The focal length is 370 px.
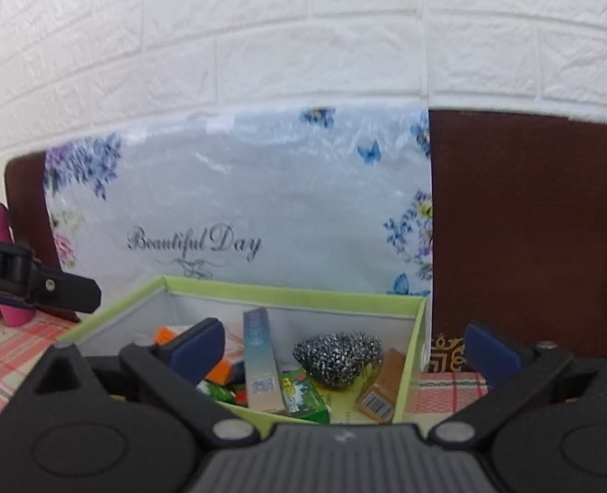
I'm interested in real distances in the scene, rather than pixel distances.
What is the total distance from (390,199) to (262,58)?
7.05 inches

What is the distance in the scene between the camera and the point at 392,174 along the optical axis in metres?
0.299

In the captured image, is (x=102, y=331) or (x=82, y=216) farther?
(x=82, y=216)

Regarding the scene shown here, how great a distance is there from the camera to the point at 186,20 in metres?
0.331

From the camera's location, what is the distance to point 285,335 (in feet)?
1.164

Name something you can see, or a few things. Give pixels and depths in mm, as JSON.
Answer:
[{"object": "tall pale carton", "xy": [261, 358], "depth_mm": 253}, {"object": "brown carton", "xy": [383, 388], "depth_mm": 256}, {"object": "scrubber", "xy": [338, 358], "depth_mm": 280}]

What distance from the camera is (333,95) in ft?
1.036

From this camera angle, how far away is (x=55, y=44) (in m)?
0.392

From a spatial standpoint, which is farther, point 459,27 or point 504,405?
point 459,27

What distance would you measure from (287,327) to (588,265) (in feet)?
0.938

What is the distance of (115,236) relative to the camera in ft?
1.336

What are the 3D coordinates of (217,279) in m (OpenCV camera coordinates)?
(-0.088, 0.034, 0.378)

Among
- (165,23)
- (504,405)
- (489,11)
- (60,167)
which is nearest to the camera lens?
(504,405)

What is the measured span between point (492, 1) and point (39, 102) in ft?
1.920

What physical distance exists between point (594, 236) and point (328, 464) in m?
0.328

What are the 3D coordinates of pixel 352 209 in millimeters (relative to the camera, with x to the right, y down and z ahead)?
(42, -31, 317)

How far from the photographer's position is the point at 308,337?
0.345 meters

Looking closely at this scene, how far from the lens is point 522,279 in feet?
0.953
